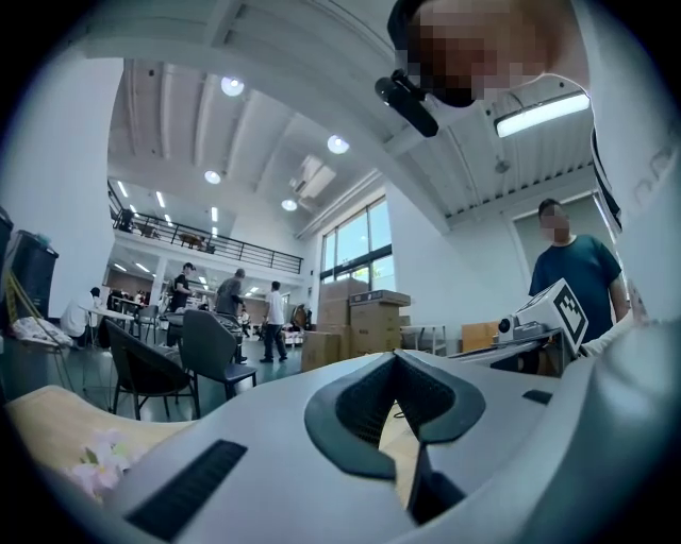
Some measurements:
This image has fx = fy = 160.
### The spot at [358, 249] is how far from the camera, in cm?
488.9

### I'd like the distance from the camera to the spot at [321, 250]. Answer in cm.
619.5

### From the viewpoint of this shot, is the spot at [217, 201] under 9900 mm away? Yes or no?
yes

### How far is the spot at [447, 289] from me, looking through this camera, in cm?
260.7

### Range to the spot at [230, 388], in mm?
730

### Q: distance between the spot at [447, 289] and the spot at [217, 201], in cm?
777.6

